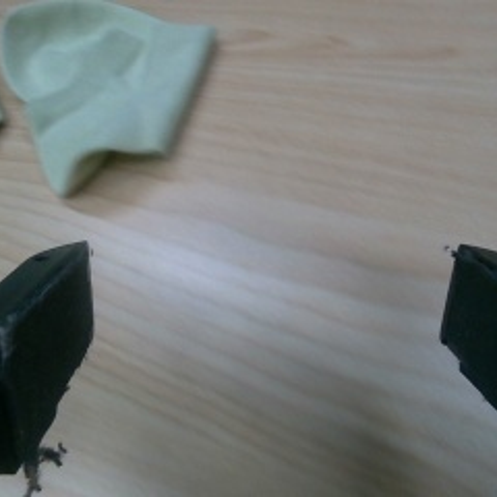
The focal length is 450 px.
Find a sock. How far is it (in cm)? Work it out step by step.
Pixel: (102, 65)
Edge pixels: (25, 108), (213, 31)
Size in pixels = √((213 − 25)² + (108 − 31)²) = 203 px
Real size ≈ 9.6 cm
Depth = focal length × real size / size in pixels = 450 × 9.6 / 203 = 21.3 cm
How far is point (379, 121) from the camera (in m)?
0.18
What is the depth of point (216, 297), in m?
0.15
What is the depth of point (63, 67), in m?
0.23
